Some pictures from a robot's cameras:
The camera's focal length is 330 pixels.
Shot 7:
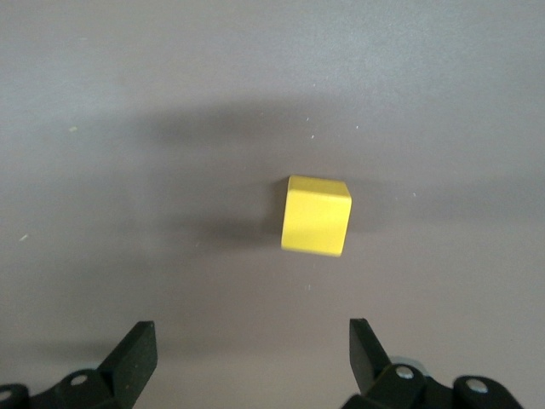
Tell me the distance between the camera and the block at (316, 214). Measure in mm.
260

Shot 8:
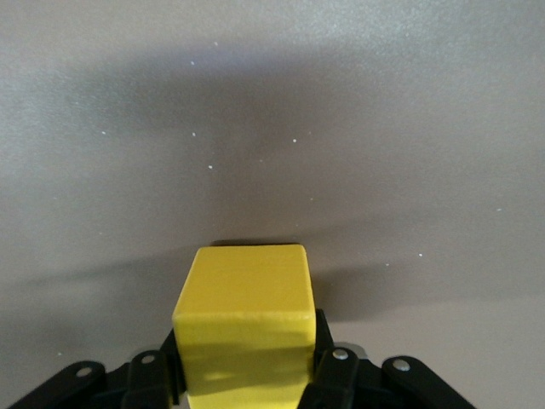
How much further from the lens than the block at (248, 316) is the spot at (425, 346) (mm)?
66

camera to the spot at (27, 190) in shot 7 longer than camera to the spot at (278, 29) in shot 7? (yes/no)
yes

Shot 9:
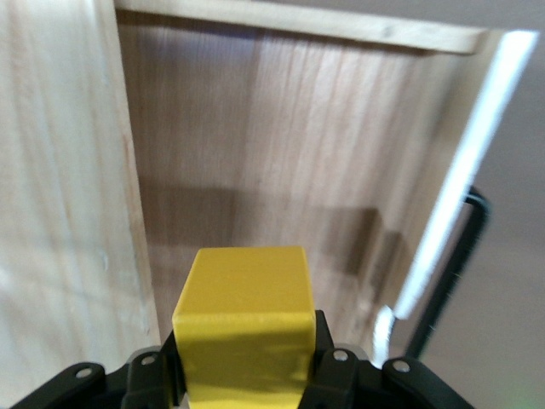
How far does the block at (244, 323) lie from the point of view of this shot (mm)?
112

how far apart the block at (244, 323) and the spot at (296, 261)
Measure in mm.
42

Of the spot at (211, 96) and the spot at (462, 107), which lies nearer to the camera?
spot at (462, 107)

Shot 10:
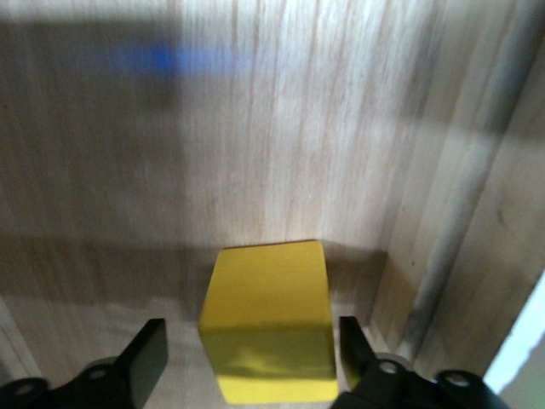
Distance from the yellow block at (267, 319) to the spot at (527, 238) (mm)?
88

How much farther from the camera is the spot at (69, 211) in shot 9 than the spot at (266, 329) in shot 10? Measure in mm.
41

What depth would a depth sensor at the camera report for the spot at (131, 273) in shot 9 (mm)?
173

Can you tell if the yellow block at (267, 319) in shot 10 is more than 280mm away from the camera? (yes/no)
no

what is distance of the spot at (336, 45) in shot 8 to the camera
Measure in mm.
127

